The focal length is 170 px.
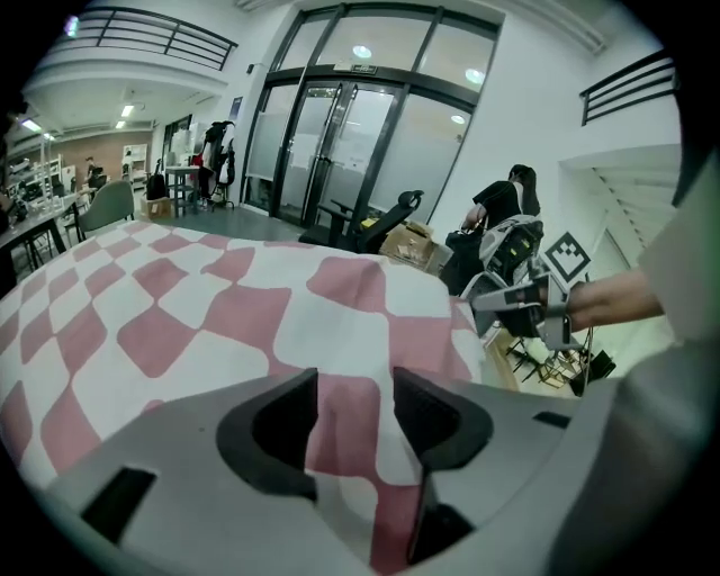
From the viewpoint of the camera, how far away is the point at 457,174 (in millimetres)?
1623

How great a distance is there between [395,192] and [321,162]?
4.073ft

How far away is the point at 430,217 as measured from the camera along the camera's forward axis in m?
2.138

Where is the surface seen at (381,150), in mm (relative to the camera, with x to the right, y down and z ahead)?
(319, -1870, 1973)

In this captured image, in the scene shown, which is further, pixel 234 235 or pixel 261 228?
pixel 261 228

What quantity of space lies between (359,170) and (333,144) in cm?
59.6

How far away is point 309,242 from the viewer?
1241mm

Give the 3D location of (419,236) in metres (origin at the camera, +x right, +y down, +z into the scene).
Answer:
(0.670, -0.542, 1.795)

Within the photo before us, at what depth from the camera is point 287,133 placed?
83.81 inches

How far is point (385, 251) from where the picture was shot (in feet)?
5.269

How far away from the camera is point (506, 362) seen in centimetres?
174.0

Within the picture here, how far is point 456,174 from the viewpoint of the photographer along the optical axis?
162.8 cm

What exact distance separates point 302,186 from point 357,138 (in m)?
1.153

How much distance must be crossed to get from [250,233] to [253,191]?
5.205 ft

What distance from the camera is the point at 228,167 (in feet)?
6.934

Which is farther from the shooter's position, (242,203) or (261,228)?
(242,203)

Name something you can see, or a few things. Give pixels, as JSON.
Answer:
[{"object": "cloth", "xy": [225, 326]}]

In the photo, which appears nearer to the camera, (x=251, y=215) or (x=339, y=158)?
(x=339, y=158)
